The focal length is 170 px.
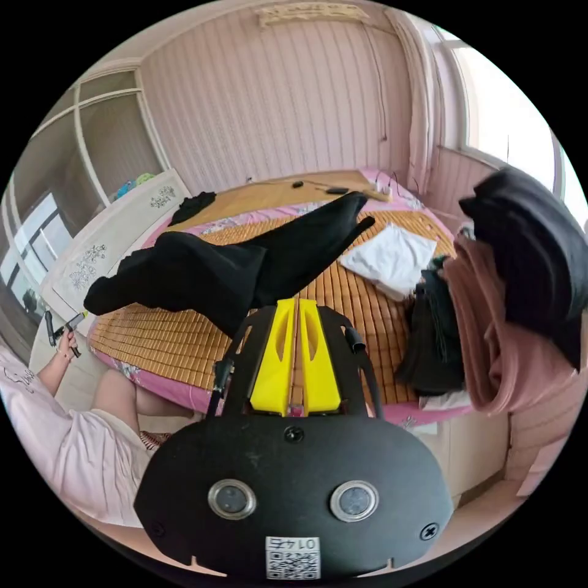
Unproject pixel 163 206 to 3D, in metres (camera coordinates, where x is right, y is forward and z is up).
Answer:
(-1.455, 1.385, 1.030)

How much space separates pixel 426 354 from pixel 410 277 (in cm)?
28.4

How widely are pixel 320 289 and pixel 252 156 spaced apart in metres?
1.840

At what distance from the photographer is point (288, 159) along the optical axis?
1.451 metres

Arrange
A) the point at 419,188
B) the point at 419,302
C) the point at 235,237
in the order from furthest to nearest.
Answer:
1. the point at 419,188
2. the point at 235,237
3. the point at 419,302

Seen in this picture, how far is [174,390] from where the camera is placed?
0.398 m

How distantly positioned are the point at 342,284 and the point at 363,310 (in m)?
0.112

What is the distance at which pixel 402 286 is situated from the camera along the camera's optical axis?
439 mm

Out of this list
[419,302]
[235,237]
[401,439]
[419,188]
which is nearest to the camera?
[401,439]

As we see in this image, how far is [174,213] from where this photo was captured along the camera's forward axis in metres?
1.416

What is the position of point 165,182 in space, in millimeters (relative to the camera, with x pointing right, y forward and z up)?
(-1483, 1346, 1335)

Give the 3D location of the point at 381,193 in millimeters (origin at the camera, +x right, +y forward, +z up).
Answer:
(523, 855, 647)

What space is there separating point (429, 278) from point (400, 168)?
1.901 metres

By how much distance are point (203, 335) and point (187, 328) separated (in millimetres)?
84

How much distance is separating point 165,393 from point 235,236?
791 mm

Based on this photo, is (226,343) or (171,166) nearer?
(226,343)

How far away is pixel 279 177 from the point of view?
156.9 centimetres

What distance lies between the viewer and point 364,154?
130.8 centimetres

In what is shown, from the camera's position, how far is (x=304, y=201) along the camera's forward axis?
1.004 meters

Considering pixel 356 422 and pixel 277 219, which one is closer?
pixel 356 422

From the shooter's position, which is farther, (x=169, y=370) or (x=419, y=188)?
(x=419, y=188)

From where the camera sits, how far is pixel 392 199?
2.786 feet

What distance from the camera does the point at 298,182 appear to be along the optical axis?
1257 millimetres
